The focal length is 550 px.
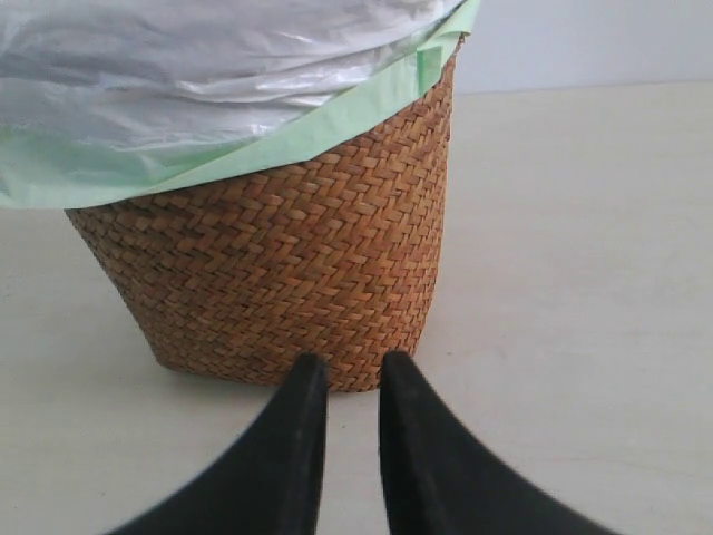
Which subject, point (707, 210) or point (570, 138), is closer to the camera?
point (707, 210)

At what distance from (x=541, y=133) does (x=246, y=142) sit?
401 mm

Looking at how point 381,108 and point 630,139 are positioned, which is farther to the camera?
point 630,139

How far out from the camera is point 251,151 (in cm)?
19.6

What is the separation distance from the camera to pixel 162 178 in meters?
0.199

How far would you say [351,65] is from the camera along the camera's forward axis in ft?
0.641

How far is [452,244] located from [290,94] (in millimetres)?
239

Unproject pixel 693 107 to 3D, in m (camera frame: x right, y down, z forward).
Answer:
(0.318, -0.129, 0.520)

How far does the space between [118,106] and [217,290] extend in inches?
3.80

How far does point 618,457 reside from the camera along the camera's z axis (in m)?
0.263

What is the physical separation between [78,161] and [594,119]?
47.5cm

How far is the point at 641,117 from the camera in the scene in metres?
0.520

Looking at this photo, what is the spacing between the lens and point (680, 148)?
46.6 centimetres

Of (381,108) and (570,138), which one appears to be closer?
(381,108)

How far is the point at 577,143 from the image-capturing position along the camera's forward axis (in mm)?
499

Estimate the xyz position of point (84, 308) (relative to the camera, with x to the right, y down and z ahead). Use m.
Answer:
(-0.199, 0.046, 0.406)

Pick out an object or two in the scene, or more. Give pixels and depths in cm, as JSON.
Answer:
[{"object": "wastebasket", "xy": [290, 268], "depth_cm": 24.2}]

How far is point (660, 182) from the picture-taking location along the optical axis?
1.419ft
